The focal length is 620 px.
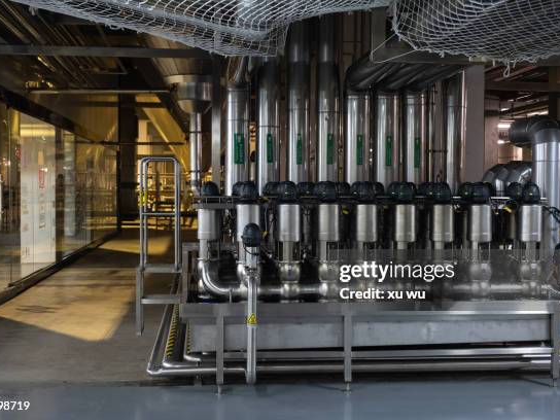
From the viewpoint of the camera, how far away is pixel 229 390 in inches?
155

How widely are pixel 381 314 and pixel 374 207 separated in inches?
30.6

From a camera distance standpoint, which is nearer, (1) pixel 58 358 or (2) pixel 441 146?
(1) pixel 58 358

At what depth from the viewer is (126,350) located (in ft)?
16.1

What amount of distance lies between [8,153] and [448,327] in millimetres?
5181

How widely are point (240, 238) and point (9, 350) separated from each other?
2.14 m

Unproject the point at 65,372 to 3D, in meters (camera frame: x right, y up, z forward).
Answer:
(-1.49, -1.13, 4.31)

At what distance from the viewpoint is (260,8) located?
10.5 feet

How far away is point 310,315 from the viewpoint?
408 cm

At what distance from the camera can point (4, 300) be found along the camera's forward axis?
22.4 ft

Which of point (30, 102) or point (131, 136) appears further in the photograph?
point (131, 136)

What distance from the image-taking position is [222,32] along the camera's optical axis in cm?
360

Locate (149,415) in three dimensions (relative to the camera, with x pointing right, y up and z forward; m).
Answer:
(-0.74, -1.16, 3.51)

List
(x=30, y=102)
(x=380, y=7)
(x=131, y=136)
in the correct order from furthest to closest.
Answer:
1. (x=131, y=136)
2. (x=30, y=102)
3. (x=380, y=7)

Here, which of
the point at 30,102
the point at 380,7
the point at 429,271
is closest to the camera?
the point at 380,7

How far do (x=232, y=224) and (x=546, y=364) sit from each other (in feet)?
7.91

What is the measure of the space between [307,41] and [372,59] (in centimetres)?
168

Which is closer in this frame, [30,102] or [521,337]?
[521,337]

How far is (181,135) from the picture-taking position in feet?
58.5

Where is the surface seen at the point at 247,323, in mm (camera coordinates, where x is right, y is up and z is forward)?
(-201, -704, 3845)

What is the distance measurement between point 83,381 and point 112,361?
1.57 feet

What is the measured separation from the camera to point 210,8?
3.21m

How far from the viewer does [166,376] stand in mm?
3988
